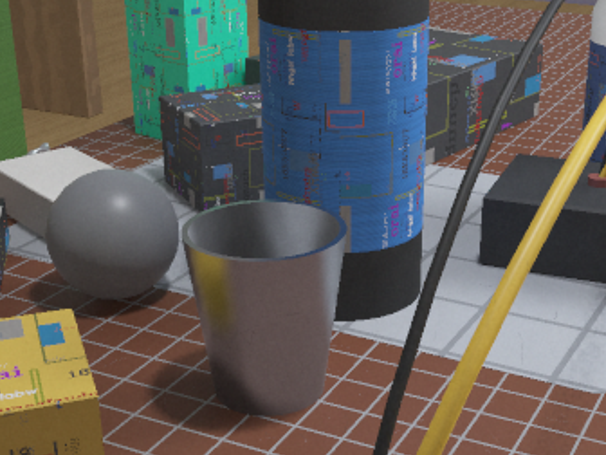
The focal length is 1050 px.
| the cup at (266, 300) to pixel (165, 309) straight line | 149 millimetres |
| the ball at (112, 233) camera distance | 555 millimetres |
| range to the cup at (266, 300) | 448 millimetres |
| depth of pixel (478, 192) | 750 millimetres |
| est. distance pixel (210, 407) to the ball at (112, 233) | 118 millimetres |
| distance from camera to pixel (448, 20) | 1342 millimetres |
